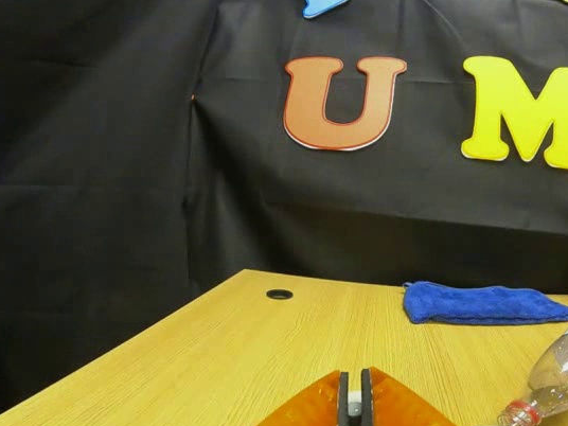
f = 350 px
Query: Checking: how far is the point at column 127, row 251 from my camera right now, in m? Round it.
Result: 0.77
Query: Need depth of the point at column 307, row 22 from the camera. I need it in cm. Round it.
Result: 86
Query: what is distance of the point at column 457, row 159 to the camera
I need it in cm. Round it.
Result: 68
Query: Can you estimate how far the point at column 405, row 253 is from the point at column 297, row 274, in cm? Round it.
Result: 28
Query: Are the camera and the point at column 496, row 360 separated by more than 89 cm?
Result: No.
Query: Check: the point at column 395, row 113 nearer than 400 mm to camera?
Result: No.
